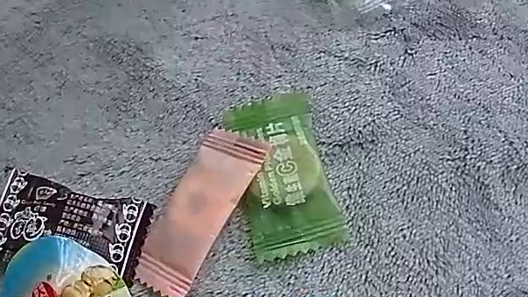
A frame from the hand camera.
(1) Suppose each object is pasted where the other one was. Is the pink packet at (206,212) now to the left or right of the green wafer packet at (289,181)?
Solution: right
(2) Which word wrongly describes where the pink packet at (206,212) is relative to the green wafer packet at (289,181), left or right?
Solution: right
